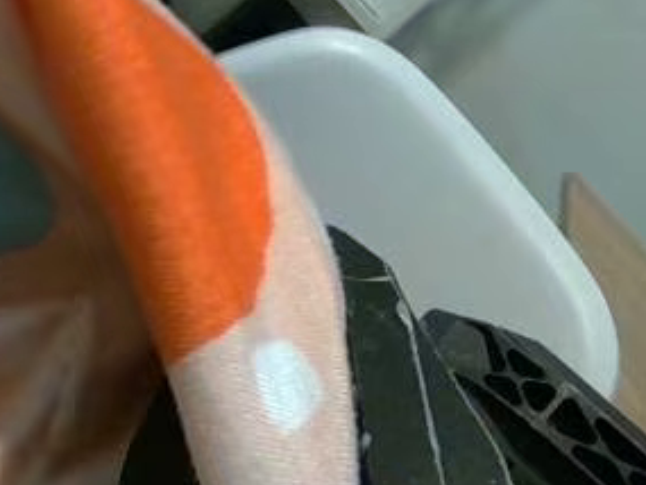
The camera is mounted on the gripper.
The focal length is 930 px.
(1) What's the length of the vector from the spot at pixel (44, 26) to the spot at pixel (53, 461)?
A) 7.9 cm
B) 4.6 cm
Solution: B
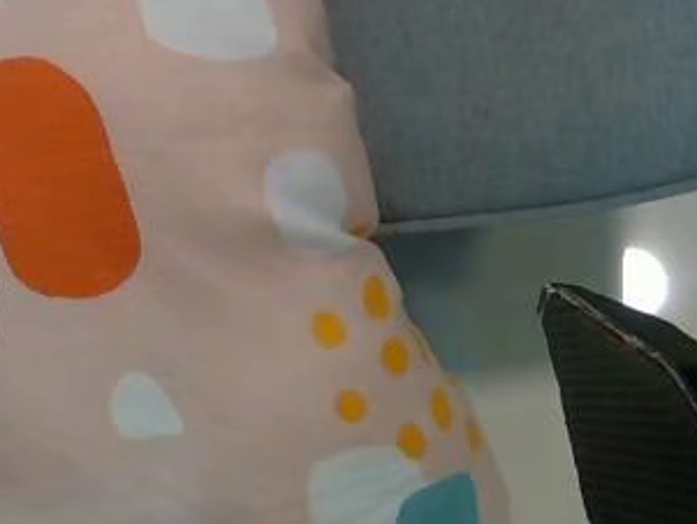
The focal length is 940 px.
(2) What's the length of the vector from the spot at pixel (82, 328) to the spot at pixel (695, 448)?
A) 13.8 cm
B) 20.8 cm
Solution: B
